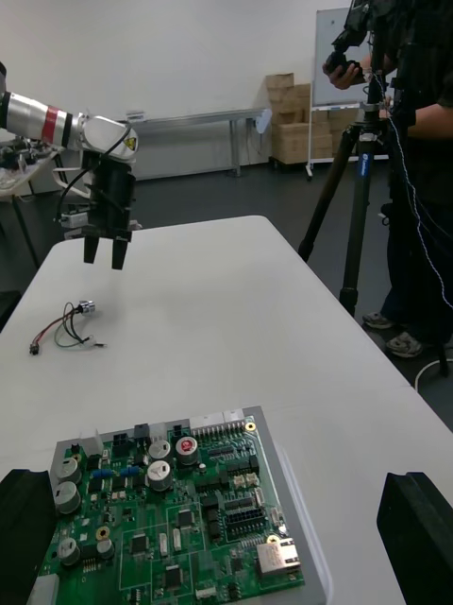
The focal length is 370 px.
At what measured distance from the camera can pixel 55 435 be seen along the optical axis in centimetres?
52.6

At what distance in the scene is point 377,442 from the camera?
1.537 feet

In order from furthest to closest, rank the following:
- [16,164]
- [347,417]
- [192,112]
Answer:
[192,112] > [16,164] > [347,417]

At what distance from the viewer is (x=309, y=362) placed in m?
0.614

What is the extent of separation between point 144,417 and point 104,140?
53.4 cm

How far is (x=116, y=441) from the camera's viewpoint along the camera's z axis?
317 mm

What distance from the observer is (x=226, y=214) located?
11.989 ft

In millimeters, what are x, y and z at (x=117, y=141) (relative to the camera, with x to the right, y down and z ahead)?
(-205, -321, 731)

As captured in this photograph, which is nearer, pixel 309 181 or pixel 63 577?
pixel 63 577

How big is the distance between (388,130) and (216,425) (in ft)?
3.136

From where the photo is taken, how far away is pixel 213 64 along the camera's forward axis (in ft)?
14.217

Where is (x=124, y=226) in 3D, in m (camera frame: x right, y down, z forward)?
(-0.200, -0.158, 0.762)

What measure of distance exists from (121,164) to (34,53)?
4.473 meters

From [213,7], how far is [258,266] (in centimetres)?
445.5

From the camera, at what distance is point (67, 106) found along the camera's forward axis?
14.079ft

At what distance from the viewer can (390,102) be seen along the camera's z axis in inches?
37.57

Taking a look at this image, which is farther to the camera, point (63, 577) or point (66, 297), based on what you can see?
point (66, 297)

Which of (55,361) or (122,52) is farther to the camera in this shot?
(122,52)

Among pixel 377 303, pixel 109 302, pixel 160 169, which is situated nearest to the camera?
pixel 109 302

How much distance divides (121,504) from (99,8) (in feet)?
16.582

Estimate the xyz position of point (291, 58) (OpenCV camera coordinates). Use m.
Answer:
(0.841, -2.952, 4.420)

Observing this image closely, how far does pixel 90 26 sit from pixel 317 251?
11.688 ft

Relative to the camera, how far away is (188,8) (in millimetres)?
4032
